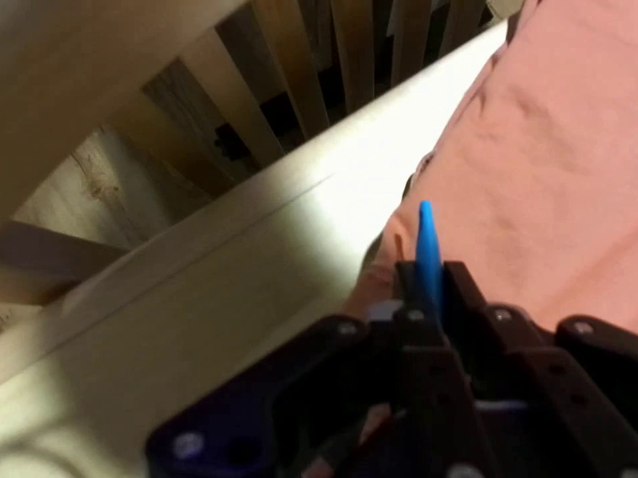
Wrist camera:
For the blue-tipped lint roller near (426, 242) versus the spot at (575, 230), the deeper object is the spot at (575, 230).
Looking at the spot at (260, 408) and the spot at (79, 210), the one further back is the spot at (79, 210).
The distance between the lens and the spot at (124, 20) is 19.4 centimetres.
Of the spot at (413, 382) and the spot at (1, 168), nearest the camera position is the spot at (413, 382).
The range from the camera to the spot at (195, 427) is 8.9 centimetres.
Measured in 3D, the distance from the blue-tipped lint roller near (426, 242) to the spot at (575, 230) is 9.2 centimetres.
